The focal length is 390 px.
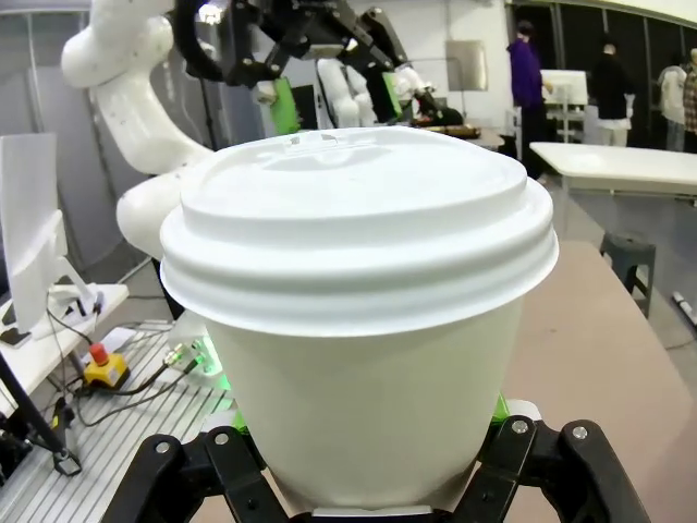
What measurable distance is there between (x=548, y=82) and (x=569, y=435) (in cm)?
469.1

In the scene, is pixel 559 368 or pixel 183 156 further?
pixel 183 156

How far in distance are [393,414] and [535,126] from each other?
422.4cm

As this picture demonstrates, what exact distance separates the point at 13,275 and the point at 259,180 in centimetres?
71.5

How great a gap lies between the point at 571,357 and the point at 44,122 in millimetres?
3148

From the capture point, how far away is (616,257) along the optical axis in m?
1.760

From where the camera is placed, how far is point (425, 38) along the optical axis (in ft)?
17.076

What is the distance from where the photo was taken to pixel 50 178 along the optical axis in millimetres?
826

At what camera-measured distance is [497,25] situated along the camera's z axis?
4.908 metres

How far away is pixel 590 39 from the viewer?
4.550 metres

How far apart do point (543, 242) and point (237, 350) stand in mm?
60

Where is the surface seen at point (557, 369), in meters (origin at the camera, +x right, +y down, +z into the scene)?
(0.269, 0.129, 0.452)

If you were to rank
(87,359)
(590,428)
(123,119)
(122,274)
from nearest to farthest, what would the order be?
(590,428), (123,119), (87,359), (122,274)

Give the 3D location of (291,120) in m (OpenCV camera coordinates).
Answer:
(-0.038, -0.098, 0.247)

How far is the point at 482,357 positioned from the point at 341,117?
201.7cm

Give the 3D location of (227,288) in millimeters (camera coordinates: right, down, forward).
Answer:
(-19, 3, 61)

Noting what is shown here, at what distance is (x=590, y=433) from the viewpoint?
8.3 cm

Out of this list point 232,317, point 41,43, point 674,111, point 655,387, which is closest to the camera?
point 232,317

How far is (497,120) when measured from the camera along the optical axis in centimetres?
552.3

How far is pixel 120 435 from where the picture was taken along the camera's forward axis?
0.612m

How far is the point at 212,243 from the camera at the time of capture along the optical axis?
0.064 meters

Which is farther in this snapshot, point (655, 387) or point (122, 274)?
point (122, 274)

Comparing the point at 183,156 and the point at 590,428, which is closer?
the point at 590,428
